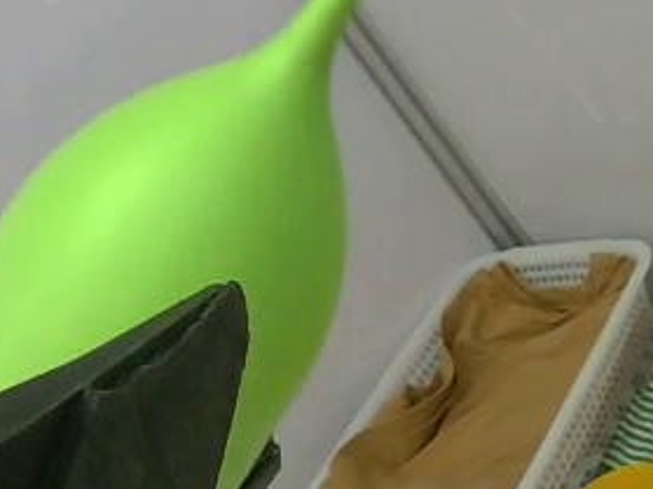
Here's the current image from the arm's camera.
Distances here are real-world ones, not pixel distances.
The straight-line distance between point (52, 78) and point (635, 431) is 584 mm.
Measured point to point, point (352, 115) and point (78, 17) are 275 mm apart.
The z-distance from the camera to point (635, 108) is 737 mm.
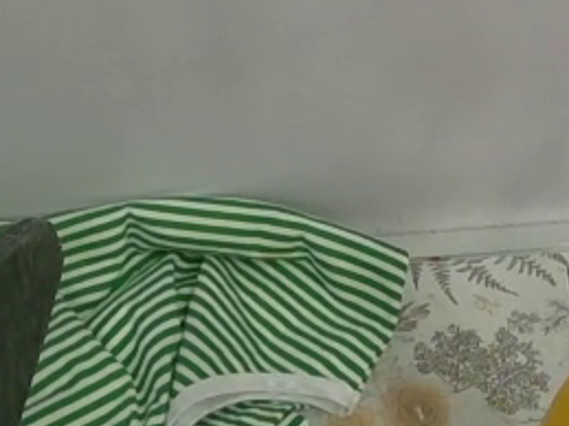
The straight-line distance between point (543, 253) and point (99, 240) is 305 mm.
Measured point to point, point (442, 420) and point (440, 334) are 59 mm apart.
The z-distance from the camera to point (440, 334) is 561 mm.
